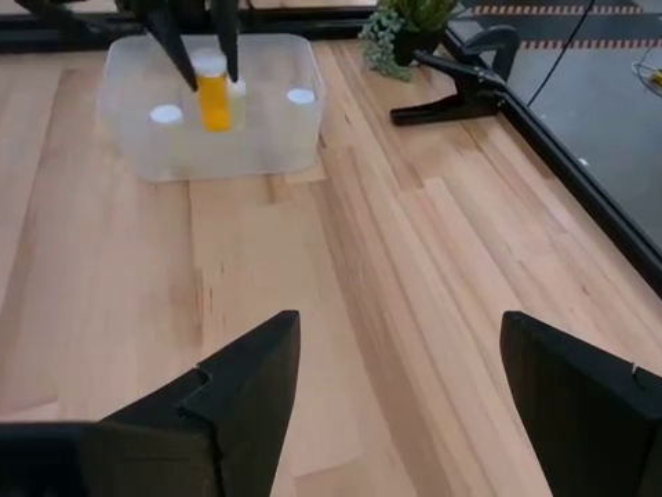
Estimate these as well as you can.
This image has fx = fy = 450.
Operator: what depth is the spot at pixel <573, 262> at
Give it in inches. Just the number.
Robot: 15.8
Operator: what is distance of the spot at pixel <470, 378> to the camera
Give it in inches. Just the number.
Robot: 12.7
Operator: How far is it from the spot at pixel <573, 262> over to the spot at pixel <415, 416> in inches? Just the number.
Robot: 8.6
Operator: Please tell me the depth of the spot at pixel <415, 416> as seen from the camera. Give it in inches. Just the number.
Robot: 11.9
